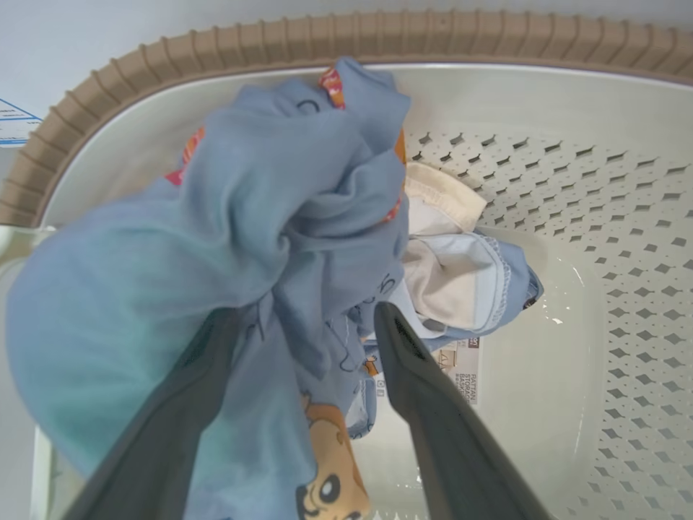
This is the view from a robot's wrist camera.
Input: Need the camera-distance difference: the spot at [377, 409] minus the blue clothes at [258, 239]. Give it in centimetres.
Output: 14.4
